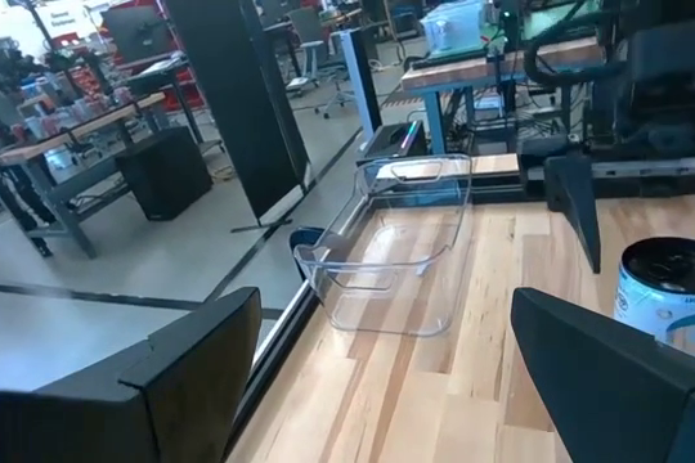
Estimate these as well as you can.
<question>Which way must you shift to be aligned with the can at column 676, row 296: left or right?</question>
<answer>From what I can see, right.</answer>
<question>Camera distance of the can at column 676, row 296 (millimetres)?</question>
<answer>About 226 mm.</answer>
